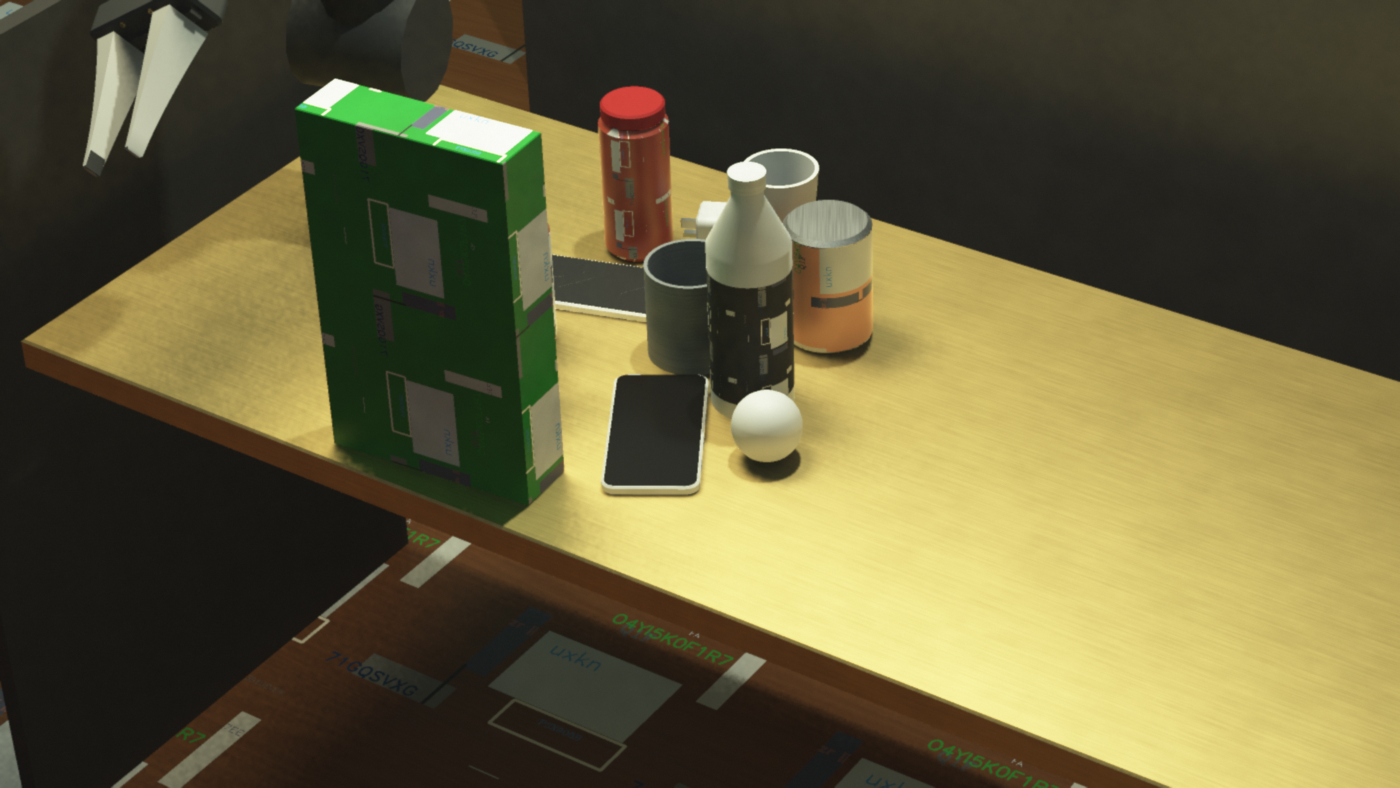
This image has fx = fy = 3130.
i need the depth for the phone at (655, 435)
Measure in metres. The depth is 2.50 m.
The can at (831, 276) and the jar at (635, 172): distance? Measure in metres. I'd say 0.22 m.
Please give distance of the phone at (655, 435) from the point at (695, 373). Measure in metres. Approximately 0.10 m.
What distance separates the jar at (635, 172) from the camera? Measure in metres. About 2.68 m from the camera.
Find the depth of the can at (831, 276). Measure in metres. Close to 2.56 m.
